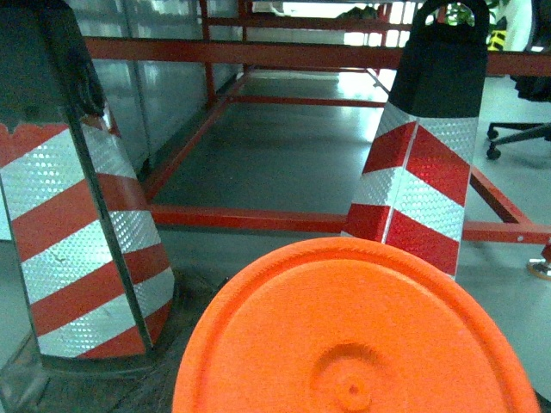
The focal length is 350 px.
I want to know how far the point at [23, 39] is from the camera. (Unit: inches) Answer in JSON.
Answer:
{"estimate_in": 15.4}
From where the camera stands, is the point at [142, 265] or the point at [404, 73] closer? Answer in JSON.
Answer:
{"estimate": "point at [404, 73]"}
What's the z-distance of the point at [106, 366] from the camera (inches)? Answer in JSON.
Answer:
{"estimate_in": 24.0}
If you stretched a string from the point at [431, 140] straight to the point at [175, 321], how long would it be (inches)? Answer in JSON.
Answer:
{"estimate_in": 23.2}
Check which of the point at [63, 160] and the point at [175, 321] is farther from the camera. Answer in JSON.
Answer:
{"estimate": "point at [175, 321]"}
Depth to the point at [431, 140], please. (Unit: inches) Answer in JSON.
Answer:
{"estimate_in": 19.2}
